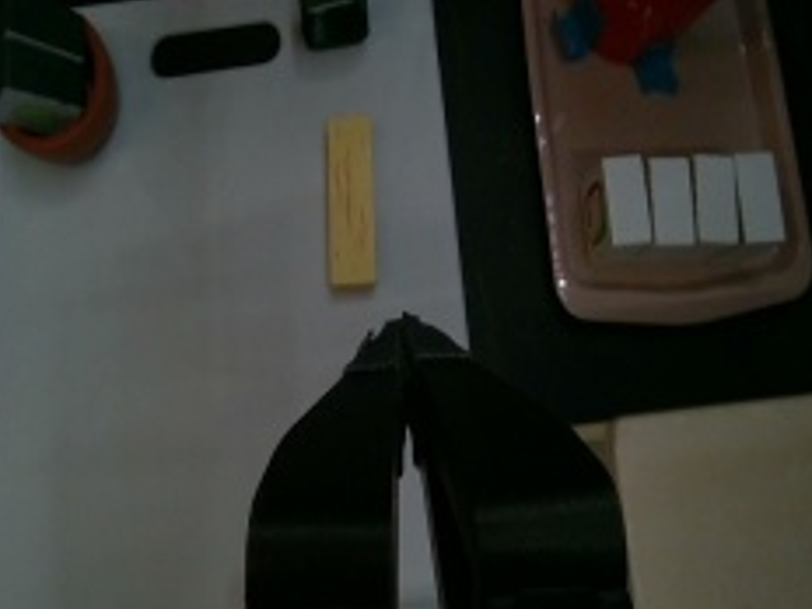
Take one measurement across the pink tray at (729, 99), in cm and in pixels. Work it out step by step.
Real size ≈ 15.1 cm
Opposite edges: (536, 110), (779, 78)
Size in pixels = √((779 - 536)² + (110 - 78)²) = 245 px
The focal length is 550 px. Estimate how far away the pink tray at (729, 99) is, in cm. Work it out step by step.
Depth = focal length · real size / size in pixels = 550 · 15.1 / 245 = 33.9 cm
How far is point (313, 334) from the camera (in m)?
0.316
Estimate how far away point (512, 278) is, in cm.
32.4
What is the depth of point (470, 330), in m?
0.318
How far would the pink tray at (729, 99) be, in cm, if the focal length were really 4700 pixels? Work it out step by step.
Depth = focal length · real size / size in pixels = 4700 · 15.1 / 245 = 289.7 cm
